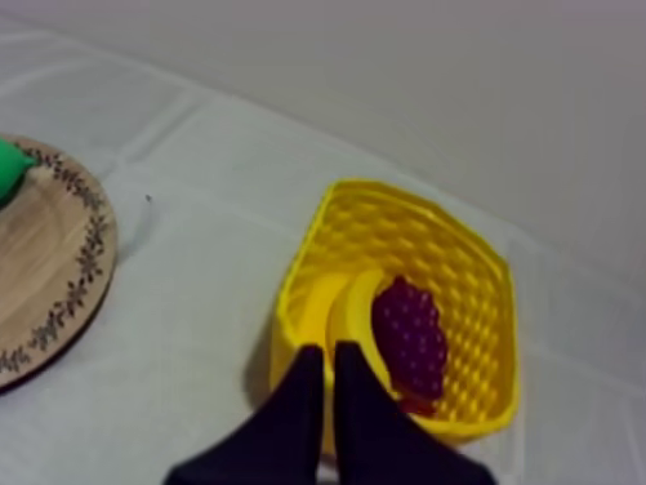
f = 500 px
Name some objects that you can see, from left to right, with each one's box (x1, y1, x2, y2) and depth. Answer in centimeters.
1. yellow plastic basket: [269, 181, 518, 444]; 44.5 cm
2. red toy fruit: [371, 276, 447, 414]; 40.3 cm

